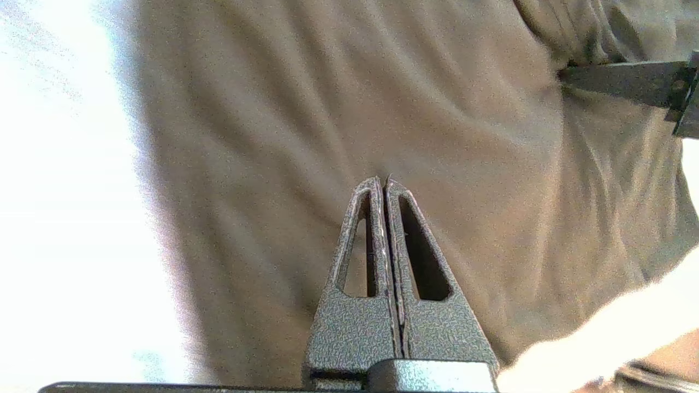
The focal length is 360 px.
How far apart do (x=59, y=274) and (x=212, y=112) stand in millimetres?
78

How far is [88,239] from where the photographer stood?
12.5 centimetres

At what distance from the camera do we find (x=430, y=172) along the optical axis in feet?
0.606

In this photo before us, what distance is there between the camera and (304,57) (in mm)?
147

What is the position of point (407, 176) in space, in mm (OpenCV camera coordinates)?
(29, -12, 180)

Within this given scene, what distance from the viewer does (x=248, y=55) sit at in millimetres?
141

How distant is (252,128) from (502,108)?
15.1 cm

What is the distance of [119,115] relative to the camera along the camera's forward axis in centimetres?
12.8

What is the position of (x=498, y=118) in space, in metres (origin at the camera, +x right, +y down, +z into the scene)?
(0.088, -0.048, 0.209)

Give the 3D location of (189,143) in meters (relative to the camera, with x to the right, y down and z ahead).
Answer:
(-0.062, -0.022, 0.136)

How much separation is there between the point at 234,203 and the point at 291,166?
1.09 inches

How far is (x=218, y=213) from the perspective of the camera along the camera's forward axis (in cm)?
14.1

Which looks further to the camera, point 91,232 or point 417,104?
point 417,104

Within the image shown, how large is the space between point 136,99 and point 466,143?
0.155m

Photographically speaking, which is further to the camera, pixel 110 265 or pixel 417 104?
pixel 417 104

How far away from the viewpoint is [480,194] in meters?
0.204

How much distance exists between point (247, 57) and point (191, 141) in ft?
0.131

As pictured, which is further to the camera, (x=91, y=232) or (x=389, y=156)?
(x=389, y=156)

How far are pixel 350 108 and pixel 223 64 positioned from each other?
5.5 cm

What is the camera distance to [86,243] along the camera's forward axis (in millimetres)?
124

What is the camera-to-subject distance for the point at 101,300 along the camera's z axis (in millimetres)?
125
